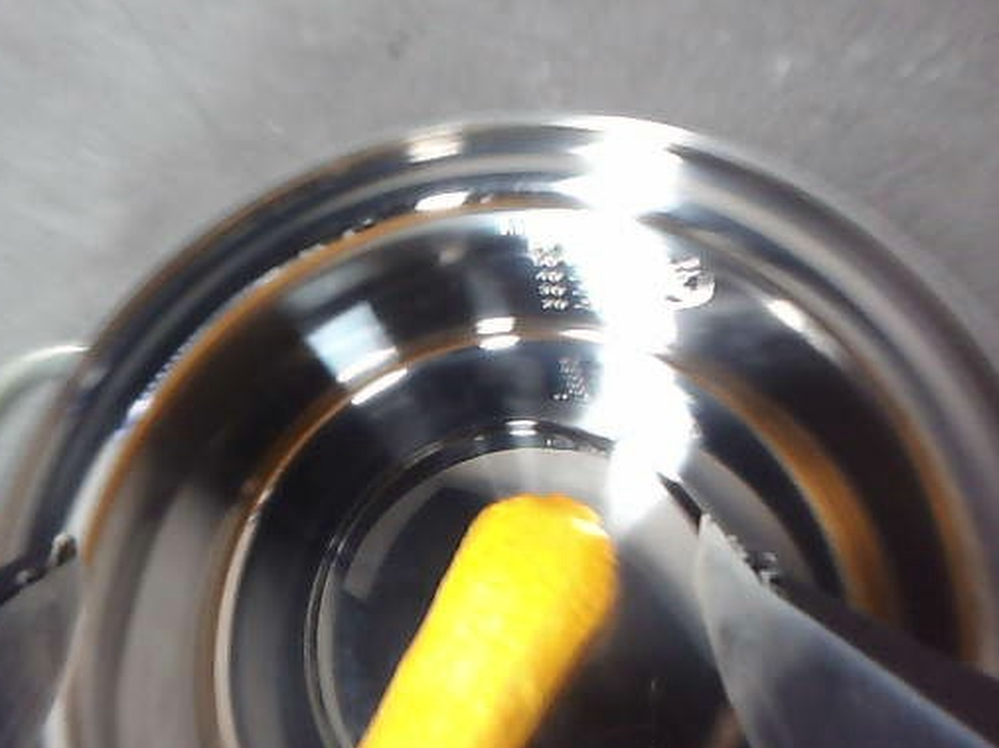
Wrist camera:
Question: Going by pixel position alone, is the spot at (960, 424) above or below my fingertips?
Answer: In the picture, the spot at (960, 424) is above the fingertips.

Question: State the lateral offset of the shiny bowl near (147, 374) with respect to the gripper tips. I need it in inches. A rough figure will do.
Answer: About 3 in left.

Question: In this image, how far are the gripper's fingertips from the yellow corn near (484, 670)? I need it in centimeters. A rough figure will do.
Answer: It's 10 cm.

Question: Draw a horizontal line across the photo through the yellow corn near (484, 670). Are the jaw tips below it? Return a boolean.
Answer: False.

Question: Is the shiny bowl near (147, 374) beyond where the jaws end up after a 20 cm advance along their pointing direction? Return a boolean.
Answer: false

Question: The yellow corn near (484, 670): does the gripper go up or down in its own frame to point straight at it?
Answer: It's down.

